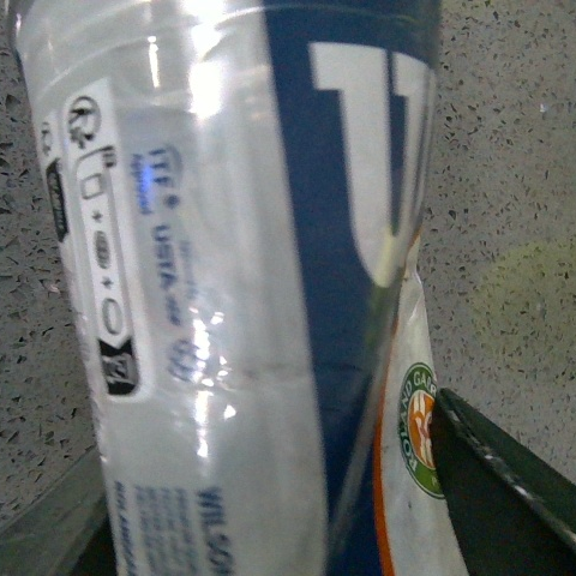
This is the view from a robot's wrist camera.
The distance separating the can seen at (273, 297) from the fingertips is 4.6cm.
